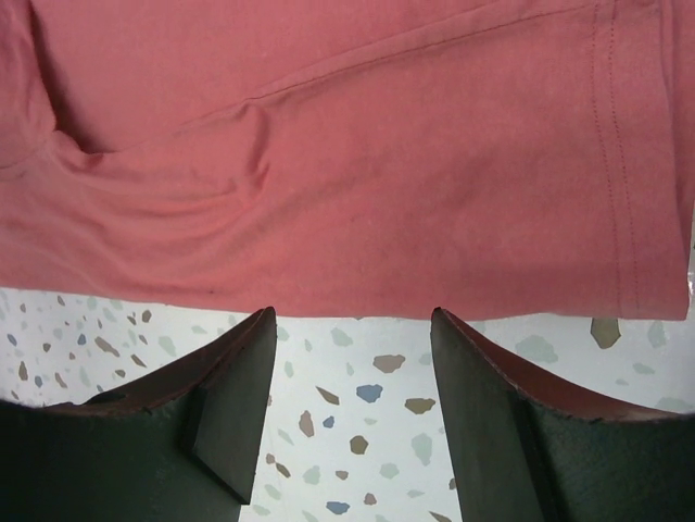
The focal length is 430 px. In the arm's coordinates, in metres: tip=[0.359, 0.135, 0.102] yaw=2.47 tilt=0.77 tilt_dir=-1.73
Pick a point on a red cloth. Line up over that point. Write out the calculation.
Red cloth: at (479, 158)
Going straight down, the gripper lands at: (426, 268)
Gap right in the image: about 0.024 m
Gap up in the image: about 0.056 m
Image right, in the arm's axes = (cos(yaw), sin(yaw)) = (cos(2.47), sin(2.47)) = (-0.783, 0.622)
Image up, in the arm's axes = (-sin(yaw), cos(yaw)) = (-0.622, -0.783)
Move = gap right * image right + gap up * image up = 0.024 * (-0.783, 0.622) + 0.056 * (-0.622, -0.783) = (-0.054, -0.029) m
Target = tip + move = (0.359, 0.135) + (-0.054, -0.029) = (0.305, 0.106) m
Length of the move = sqrt((-0.054)^2 + (-0.029)^2) = 0.061 m
Lined up to begin with (within 0.02 m)? 0.061 >= 0.02, so no
